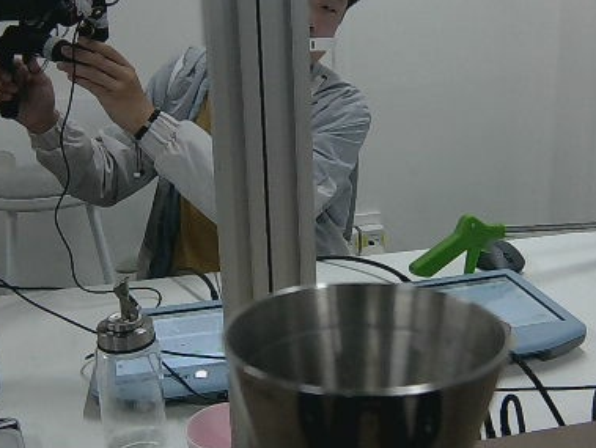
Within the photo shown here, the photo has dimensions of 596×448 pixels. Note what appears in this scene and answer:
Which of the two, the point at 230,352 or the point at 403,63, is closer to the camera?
the point at 230,352

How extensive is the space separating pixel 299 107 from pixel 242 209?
0.074 metres

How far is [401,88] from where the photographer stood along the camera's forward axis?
8.264 feet

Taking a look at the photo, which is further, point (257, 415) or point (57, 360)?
point (57, 360)

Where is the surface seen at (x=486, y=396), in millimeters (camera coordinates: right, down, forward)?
(35, 32, 137)

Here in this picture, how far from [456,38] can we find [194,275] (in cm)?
163.6

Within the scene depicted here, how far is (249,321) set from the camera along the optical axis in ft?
0.607

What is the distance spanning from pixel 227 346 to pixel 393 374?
47 mm

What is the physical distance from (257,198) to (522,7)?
232.5 centimetres

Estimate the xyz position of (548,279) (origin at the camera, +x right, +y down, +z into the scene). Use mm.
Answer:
(394, 86, 1151)

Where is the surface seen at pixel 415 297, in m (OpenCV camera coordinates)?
(0.033, 0.020, 0.203)

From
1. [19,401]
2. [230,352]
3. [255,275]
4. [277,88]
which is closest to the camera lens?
[230,352]

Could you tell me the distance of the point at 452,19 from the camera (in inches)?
97.67

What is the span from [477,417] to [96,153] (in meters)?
1.241

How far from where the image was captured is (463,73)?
2545 millimetres

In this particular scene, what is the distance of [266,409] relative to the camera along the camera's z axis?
13.6cm

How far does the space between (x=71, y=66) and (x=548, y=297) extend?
2.483 ft

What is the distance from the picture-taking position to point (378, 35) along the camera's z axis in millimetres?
2447

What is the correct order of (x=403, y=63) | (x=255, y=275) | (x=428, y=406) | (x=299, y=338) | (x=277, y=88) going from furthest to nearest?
(x=403, y=63), (x=255, y=275), (x=277, y=88), (x=299, y=338), (x=428, y=406)

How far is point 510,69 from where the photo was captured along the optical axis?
8.445ft

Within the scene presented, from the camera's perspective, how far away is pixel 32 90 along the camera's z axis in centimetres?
108.4

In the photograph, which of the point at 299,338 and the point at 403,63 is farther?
the point at 403,63

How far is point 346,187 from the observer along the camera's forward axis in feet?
4.460
